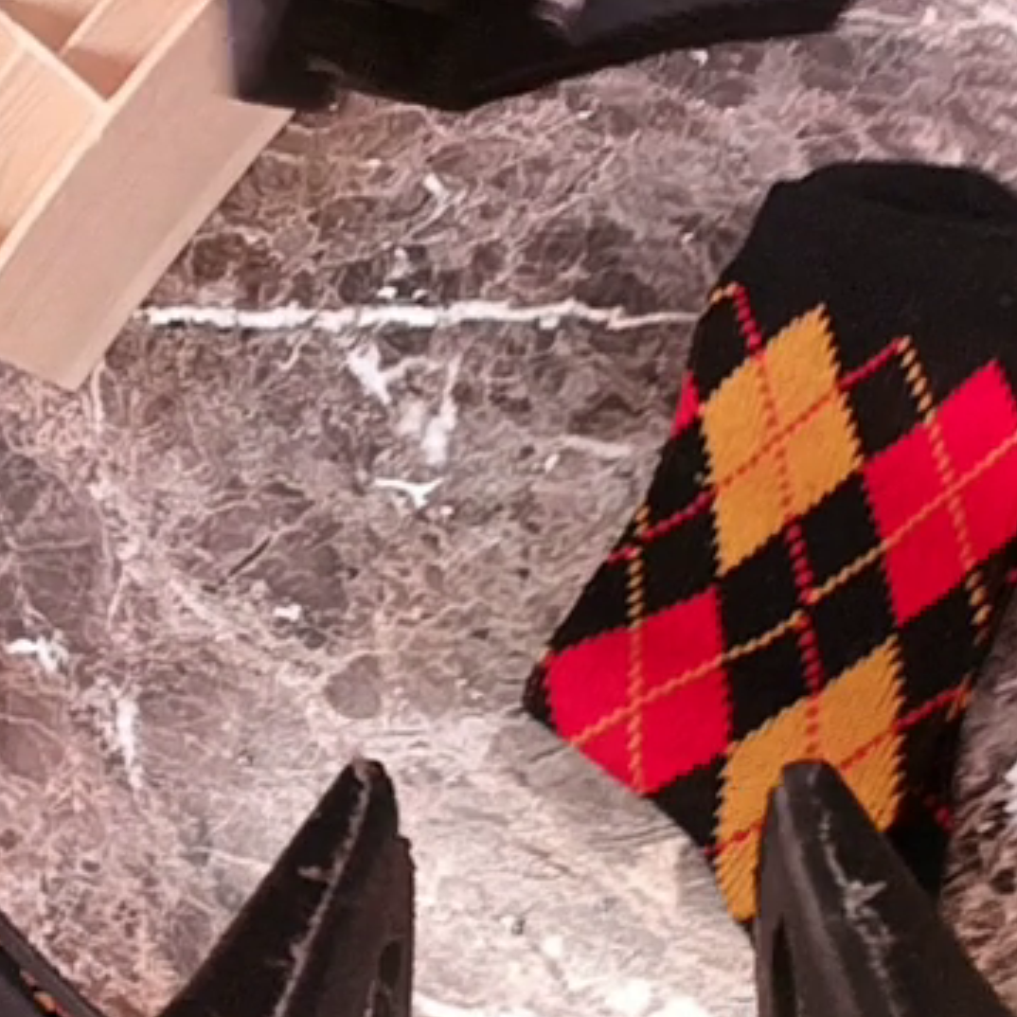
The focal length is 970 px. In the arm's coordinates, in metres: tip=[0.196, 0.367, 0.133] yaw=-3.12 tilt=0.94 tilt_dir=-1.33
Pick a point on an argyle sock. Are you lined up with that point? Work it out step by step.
Argyle sock: at (813, 569)
Where the gripper would land, going straight down: (740, 787)
Gap right in the picture ≈ 0.014 m
Gap up in the picture ≈ 0.042 m
Picture right, in the arm's axes = (cos(yaw), sin(yaw)) = (cos(-3.12), sin(-3.12)) = (-1.000, -0.022)
Picture up, in the arm's axes = (-sin(yaw), cos(yaw)) = (0.022, -1.000)
Move = gap right * picture right + gap up * picture up = 0.014 * (-1.000, -0.022) + 0.042 * (0.022, -1.000) = (-0.013, -0.042) m
Goal = tip + move = (0.196, 0.367) + (-0.013, -0.042) = (0.183, 0.325) m
Distance to move = sqrt((-0.013)^2 + (-0.042)^2) = 0.044 m
Lined up (within 0.02 m)? 0.044 >= 0.02, so no
